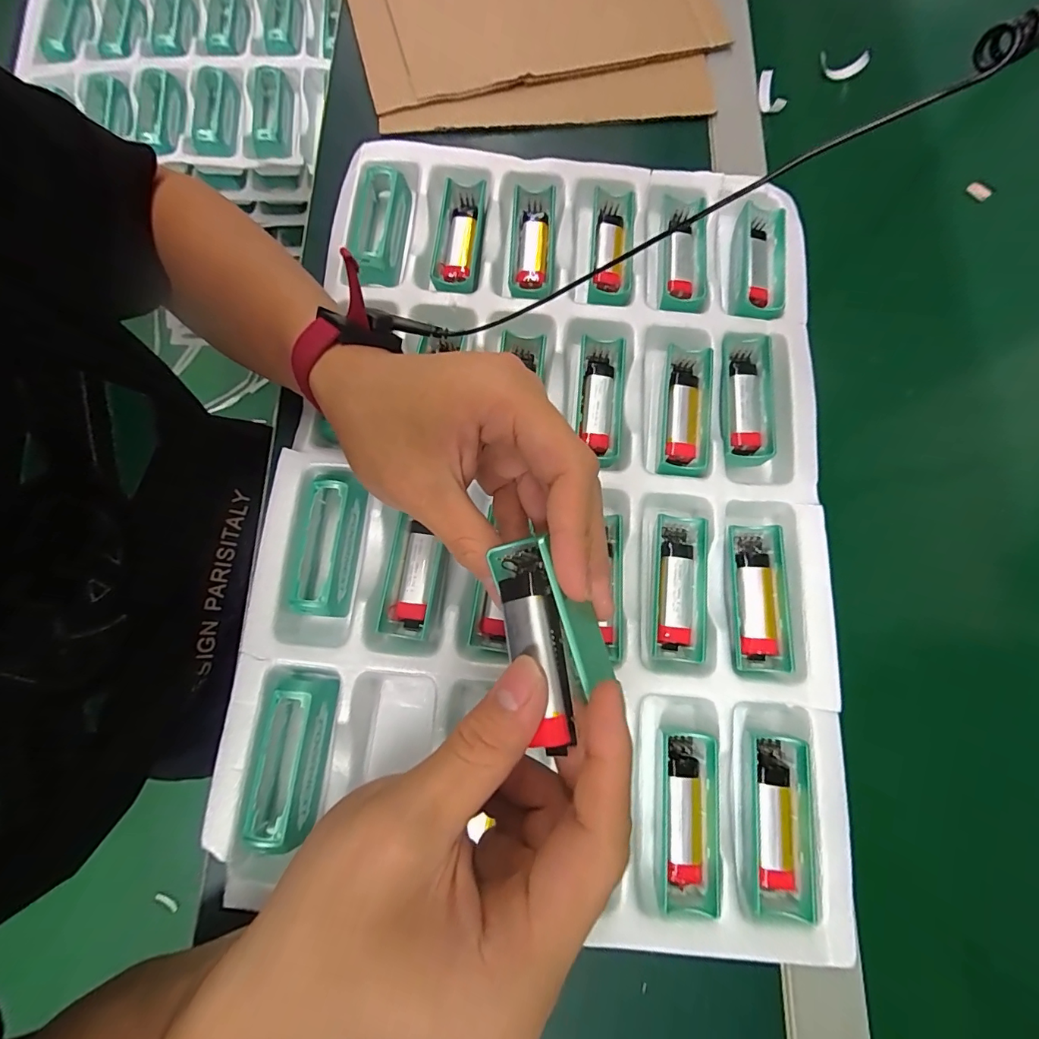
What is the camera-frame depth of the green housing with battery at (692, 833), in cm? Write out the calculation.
Edge pixels: (689, 733), (689, 914)
Real size across the view ≈ 9.2 cm
Size in pixels = 914 − 733 = 181 px
Focal length ≈ 460 px
Distance from the camera = focal length × real size ÷ size in pixels = 460 × 9.2 ÷ 181 = 23.4 cm
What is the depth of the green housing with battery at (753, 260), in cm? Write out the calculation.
Edge pixels: (752, 202), (745, 316)
Real size across the view ≈ 7.6 cm
Size in pixels = √((752 − 745)² + (316 − 202)²) = 114 px
Distance from the camera = focal length × real size ÷ size in pixels = 460 × 7.6 ÷ 114 = 30.7 cm
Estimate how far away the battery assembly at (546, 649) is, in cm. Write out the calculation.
Edge pixels: (522, 549), (555, 756)
Real size across the view ≈ 7.1 cm
Size in pixels = √((555 − 522)² + (756 − 549)²) = 210 px
Distance from the camera = focal length × real size ÷ size in pixels = 460 × 7.1 ÷ 210 = 15.6 cm
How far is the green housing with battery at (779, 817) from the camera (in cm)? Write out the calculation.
Edge pixels: (775, 735), (782, 917)
Real size across the view ≈ 9.2 cm
Size in pixels = √((782 − 775)² + (917 − 735)²) = 182 px
Distance from the camera = focal length × real size ÷ size in pixels = 460 × 9.2 ÷ 182 = 23.3 cm
